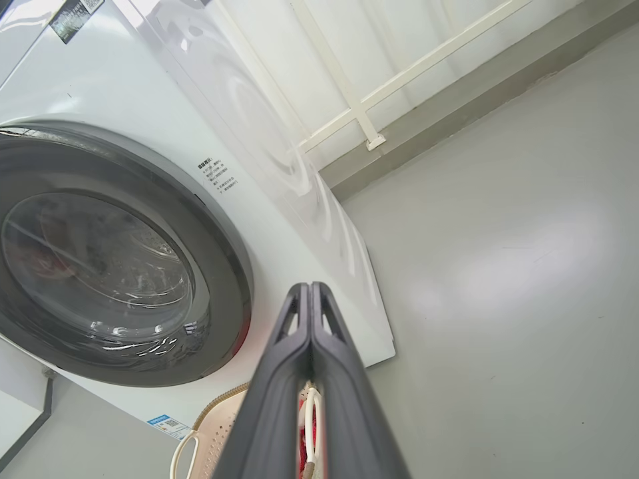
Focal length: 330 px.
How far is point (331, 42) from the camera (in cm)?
107.3
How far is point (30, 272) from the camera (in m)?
0.526
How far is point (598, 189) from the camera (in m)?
0.595
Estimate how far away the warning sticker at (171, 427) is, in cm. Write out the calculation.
True span ≈ 8.3 cm
Edge pixels: (155, 418), (186, 435)
Span in pixels = √((186 - 155)² + (435 - 418)²) = 35 px
Depth = focal length × true span / span in pixels = 330 × 8.3 / 35 = 78.3 cm
